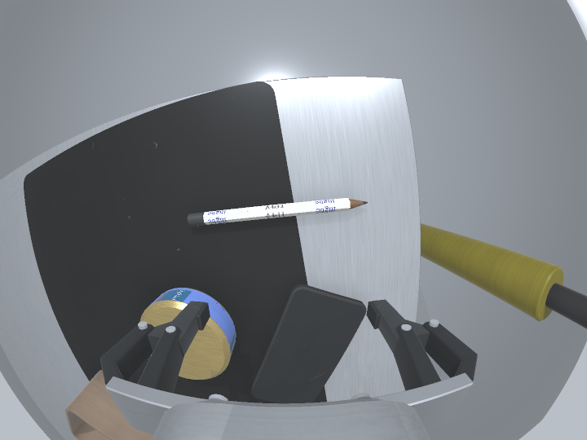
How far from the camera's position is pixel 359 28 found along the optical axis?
2.562 ft

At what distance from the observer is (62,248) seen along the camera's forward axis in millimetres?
185

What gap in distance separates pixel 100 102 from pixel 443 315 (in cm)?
194.6

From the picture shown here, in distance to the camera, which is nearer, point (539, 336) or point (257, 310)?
point (257, 310)

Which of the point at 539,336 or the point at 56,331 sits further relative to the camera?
the point at 539,336

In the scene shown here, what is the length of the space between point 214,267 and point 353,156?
0.147 metres

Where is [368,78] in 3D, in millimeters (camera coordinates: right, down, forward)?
(65, -123, 178)

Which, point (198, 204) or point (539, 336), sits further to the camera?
point (539, 336)

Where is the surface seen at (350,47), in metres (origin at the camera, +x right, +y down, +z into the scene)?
(0.232, -0.707, 0.794)

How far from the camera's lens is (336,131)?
183 millimetres

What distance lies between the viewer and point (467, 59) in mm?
803

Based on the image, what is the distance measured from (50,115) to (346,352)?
65.30 inches

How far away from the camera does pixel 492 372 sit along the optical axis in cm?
107.8

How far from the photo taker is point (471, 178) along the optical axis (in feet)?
2.898

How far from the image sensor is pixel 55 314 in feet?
0.640

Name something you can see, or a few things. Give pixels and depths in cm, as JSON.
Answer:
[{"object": "can", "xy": [206, 342], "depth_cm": 16.5}, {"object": "bin", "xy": [105, 409], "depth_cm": 15.6}, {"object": "phone", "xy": [306, 345], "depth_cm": 19.7}, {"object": "pencil", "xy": [273, 211], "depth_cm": 17.9}]

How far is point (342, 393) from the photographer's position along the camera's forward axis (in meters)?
0.219

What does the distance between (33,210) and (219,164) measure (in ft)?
0.900
